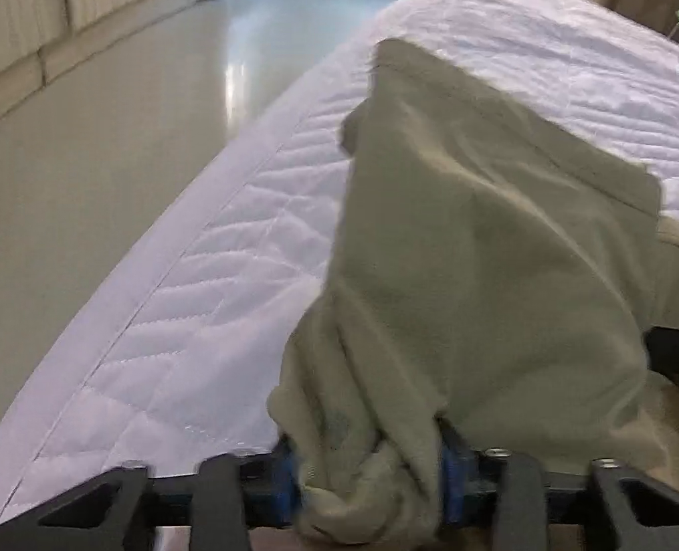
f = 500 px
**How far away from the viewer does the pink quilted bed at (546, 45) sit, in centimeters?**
about 42.2 centimeters

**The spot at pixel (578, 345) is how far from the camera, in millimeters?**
about 136 millimeters

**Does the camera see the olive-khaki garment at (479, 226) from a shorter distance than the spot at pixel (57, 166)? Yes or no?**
yes

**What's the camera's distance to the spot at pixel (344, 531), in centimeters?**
about 11.8 centimeters

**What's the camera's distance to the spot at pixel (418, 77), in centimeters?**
about 16.8 centimeters

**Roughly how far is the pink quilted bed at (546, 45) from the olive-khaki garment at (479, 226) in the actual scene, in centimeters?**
about 38.2 centimeters

